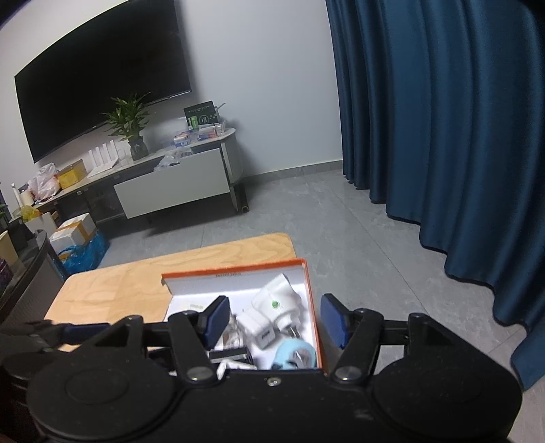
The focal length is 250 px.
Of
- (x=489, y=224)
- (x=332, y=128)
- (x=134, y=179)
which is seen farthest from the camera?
(x=332, y=128)

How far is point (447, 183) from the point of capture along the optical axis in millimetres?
751

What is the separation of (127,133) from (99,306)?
3.895 feet

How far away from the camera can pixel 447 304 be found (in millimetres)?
698

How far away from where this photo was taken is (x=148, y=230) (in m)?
1.446

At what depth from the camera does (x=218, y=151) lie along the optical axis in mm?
1125

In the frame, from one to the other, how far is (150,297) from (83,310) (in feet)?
0.562

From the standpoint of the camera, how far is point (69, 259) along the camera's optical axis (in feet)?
3.465

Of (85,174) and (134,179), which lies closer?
(134,179)

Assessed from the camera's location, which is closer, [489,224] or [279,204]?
[489,224]

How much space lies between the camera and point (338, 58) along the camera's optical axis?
1.151 m

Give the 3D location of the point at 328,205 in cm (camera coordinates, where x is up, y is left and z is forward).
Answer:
(18.8, -29.8, 136.2)

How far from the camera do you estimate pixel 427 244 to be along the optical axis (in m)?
0.928

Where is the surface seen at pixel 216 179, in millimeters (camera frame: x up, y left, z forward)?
(296, 280, 1193)

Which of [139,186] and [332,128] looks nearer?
[139,186]

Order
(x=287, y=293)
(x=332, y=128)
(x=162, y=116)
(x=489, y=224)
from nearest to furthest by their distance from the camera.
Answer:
(x=287, y=293), (x=489, y=224), (x=162, y=116), (x=332, y=128)

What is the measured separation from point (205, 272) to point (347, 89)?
1342 mm

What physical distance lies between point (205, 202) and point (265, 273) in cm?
137.2

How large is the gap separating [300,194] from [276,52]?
3.022 feet

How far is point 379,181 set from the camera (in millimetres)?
1227

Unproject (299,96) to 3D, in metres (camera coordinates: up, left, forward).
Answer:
(0.905, -0.158, 1.422)

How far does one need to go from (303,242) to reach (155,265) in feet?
2.451

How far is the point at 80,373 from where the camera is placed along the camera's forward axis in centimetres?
4.4
